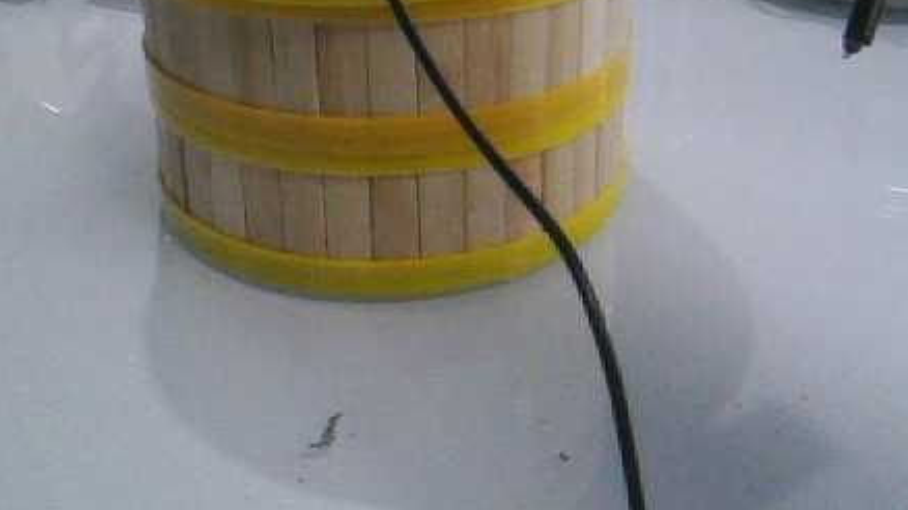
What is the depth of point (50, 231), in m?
0.456
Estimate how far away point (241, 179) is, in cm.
39.6
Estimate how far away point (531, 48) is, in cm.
38.0
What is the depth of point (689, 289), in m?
0.412
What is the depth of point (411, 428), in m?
0.342
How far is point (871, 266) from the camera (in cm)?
42.4
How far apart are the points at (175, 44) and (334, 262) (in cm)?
10.5
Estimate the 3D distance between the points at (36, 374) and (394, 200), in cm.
14.2
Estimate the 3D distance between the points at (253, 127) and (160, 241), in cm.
9.8
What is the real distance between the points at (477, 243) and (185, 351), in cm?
11.7
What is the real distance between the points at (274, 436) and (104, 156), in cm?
23.8
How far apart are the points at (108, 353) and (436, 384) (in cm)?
12.3
